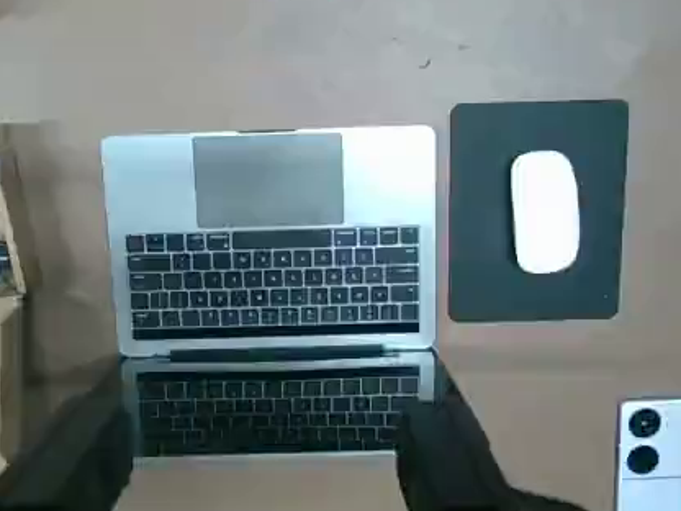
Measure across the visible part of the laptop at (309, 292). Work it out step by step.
Actual size ≈ 30.8 cm
Endpoints: (115, 299), (435, 288)
Size in pixels = √((435 − 115)² + (299 − 288)²) = 320 px
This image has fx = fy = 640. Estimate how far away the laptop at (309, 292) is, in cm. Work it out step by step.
Distance = focal length × actual size ÷ size in pixels = 640 × 30.8 ÷ 320 = 61.6 cm
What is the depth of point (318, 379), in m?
0.610
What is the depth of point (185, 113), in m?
0.580
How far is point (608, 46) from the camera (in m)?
0.565
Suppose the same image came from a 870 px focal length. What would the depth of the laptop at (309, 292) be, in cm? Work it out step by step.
Distance = focal length × actual size ÷ size in pixels = 870 × 30.8 ÷ 320 = 83.7 cm
